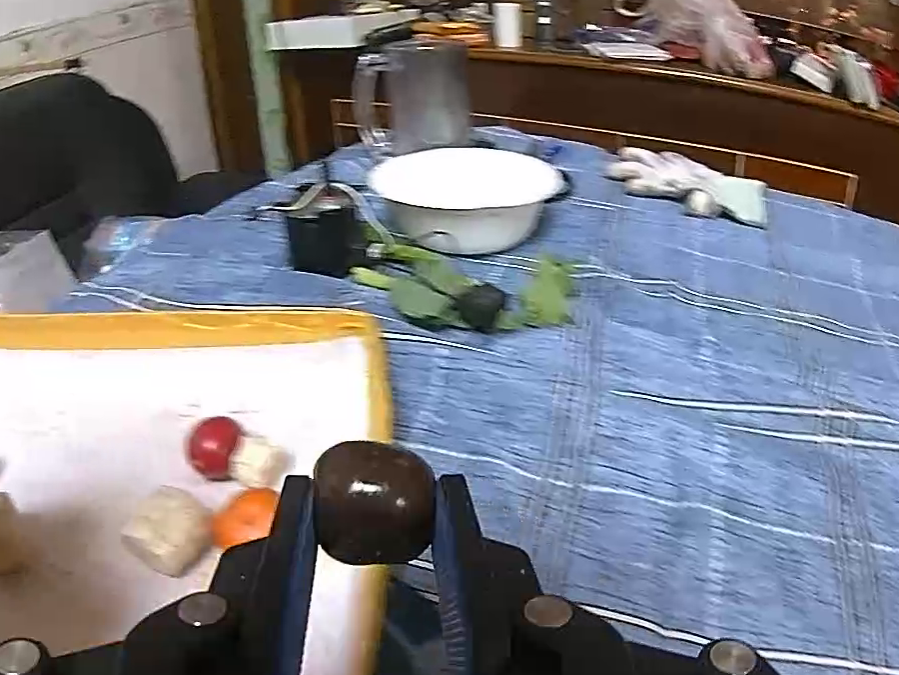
The real width of the dark brown round fruit at column 374, row 491 is roughly one inch.
When the dark brown round fruit at column 374, row 491 and the white bowl at column 451, row 211 are compared by camera distance, the farther is the white bowl.
The z-distance from the camera to the red round fruit at column 213, row 441 is eleven inches.
